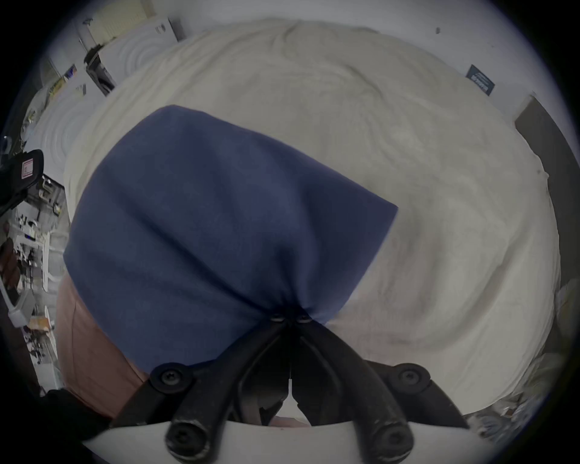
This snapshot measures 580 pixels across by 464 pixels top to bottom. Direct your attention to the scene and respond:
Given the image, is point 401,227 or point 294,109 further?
point 294,109

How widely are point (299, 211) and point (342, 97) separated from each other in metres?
0.129

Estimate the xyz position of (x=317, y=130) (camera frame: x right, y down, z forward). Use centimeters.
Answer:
(2.1, -7.9, 11.7)

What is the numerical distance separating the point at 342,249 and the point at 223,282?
0.071 m

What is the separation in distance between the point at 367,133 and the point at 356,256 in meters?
0.100

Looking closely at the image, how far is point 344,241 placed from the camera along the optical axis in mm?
91

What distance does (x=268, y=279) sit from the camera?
0.310 feet

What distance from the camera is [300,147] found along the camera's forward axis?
11.4 centimetres

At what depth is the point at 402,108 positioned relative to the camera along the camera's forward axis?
122 mm

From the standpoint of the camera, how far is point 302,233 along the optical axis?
0.094 meters

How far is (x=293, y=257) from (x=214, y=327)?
67mm

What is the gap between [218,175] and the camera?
0.331 feet

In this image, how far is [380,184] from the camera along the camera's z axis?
10.5cm

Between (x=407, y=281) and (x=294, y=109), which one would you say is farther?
(x=294, y=109)

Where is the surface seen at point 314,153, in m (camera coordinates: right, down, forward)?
(0.017, -0.056, 0.112)

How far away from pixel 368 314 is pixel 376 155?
11.0 centimetres

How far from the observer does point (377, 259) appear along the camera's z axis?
0.095 m

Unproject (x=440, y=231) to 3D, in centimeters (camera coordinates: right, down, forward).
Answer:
(11.1, -0.1, 9.4)

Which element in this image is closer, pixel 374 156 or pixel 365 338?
pixel 365 338

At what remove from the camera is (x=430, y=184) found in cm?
10.3

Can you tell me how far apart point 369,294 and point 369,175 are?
79 millimetres
